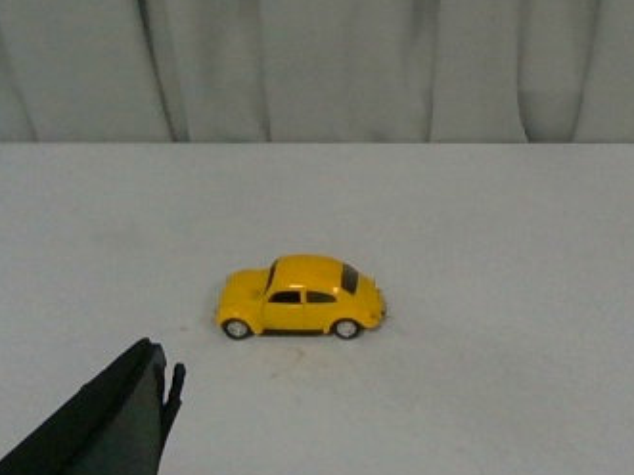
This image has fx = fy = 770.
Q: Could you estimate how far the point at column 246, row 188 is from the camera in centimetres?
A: 63.1 centimeters
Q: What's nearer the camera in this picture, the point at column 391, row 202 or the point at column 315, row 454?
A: the point at column 315, row 454
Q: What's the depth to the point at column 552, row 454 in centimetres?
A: 40.2 centimeters
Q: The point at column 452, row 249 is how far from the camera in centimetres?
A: 54.8 centimeters
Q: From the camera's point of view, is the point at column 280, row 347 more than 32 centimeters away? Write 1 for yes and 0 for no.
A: 1
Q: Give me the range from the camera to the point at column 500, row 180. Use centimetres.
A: 61.9 centimeters
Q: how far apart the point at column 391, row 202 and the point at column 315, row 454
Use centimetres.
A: 24.5 centimeters
